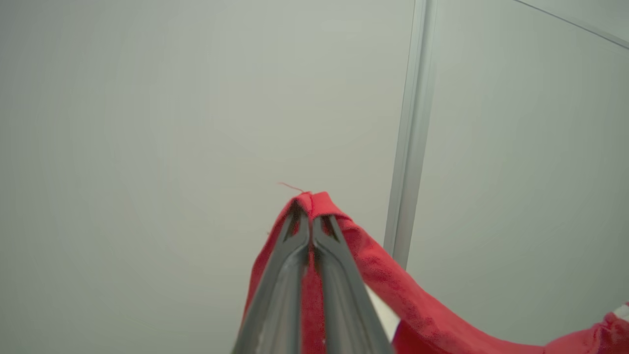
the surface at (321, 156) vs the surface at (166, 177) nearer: The surface at (166, 177)
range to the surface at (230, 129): 0.409 metres
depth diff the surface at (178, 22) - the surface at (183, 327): -0.071 metres
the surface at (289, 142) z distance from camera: 0.448 metres
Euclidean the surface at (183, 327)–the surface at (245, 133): 0.366 metres
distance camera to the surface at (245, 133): 0.419 metres
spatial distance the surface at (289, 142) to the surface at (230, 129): 0.105 metres
